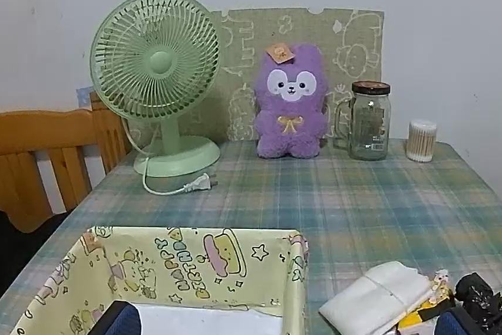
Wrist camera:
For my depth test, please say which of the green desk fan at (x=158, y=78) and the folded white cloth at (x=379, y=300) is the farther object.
The green desk fan

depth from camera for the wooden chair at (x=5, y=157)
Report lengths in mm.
About 755 mm

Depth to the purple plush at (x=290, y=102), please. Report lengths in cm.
About 63.7 cm

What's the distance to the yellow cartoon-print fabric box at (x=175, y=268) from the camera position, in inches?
About 12.0 in

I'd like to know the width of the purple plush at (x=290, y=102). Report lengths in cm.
About 12.8 cm

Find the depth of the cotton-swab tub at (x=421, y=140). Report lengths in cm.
About 64.2 cm

